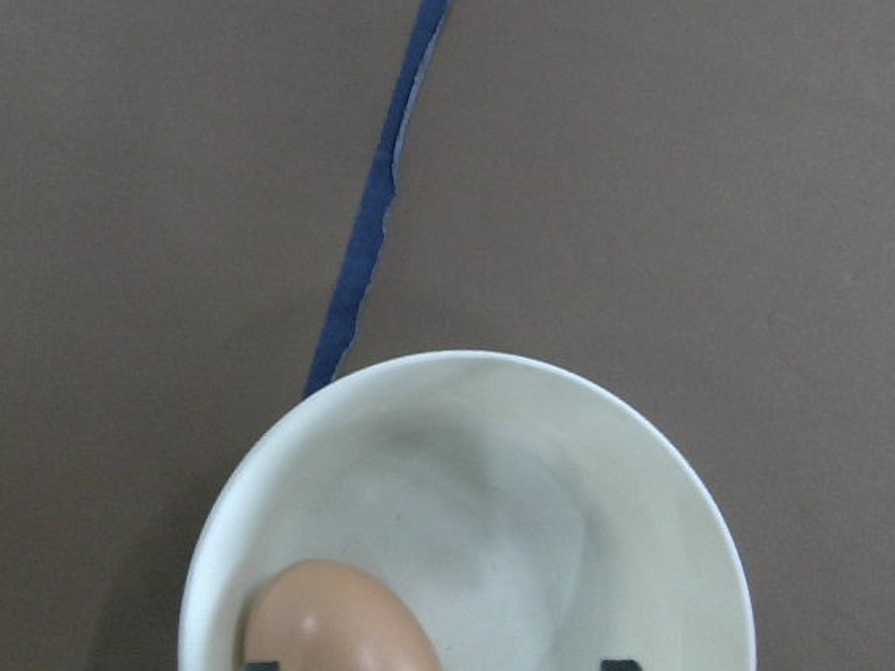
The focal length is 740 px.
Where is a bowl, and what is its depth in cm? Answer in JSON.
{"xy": [514, 448], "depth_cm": 20.4}
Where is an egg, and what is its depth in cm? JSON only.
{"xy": [340, 621], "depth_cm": 16.8}
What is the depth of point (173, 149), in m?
0.224
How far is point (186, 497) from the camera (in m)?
0.205
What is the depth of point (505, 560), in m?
0.202
